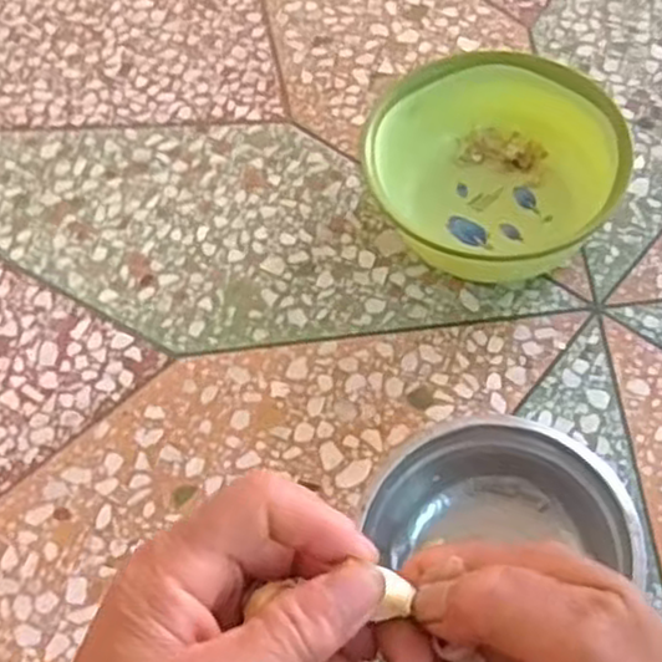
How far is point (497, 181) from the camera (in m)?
0.90
